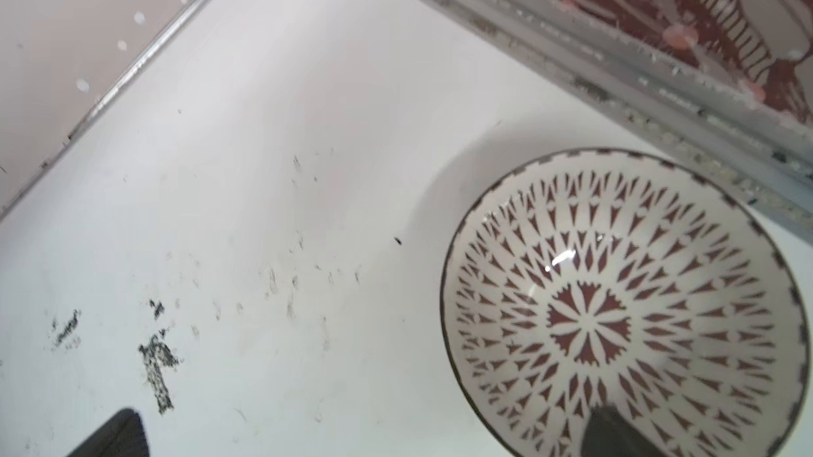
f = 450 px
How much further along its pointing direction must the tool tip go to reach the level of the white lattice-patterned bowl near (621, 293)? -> around 0.091 metres
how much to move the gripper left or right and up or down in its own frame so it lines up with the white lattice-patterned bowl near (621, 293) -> 0.115 metres right and 0.044 metres down
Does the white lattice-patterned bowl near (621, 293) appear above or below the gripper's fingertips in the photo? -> above
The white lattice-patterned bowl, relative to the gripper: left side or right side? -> right
